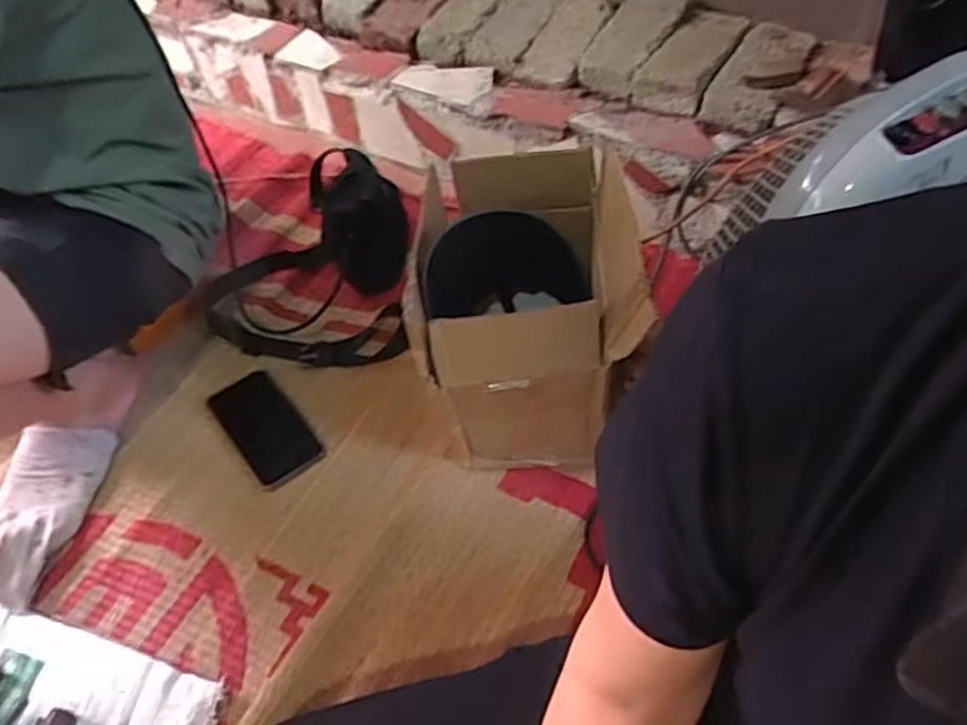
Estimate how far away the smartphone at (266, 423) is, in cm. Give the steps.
Edge pixels: (236, 381), (300, 474)
True size across the view: about 12.6 cm
Apparent size = sqrt((300 - 236)^2 + (474 - 381)^2) = 113 px
Focal length: about 720 px
Distance = focal length * true size / apparent size = 720 * 12.6 / 113 = 80.3 cm
